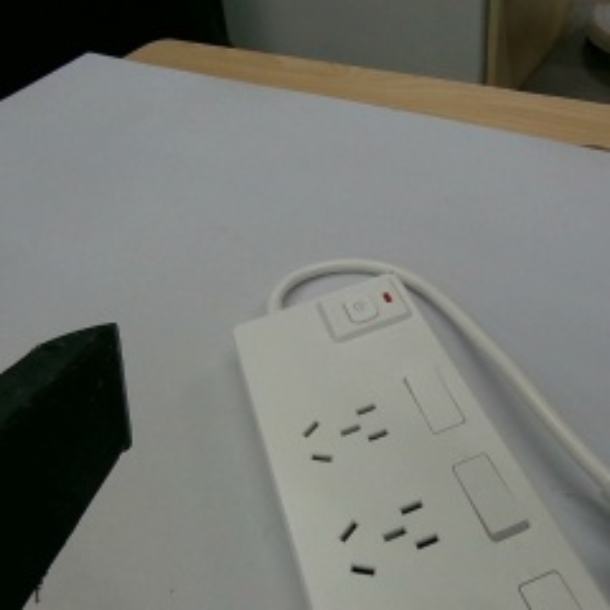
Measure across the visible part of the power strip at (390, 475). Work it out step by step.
Real size ~ 8.3 cm
Endpoints: (285, 511), (499, 439)
Size in pixels = sqrt((499 - 285)**2 + (511 - 439)**2) = 226 px
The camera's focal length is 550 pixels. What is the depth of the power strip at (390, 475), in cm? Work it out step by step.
Depth = focal length * real size / size in pixels = 550 * 8.3 / 226 = 20.2 cm
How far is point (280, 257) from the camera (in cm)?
33.1
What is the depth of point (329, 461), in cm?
20.8
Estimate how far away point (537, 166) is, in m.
0.357
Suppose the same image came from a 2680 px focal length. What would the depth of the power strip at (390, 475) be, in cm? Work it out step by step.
Depth = focal length * real size / size in pixels = 2680 * 8.3 / 226 = 98.4 cm
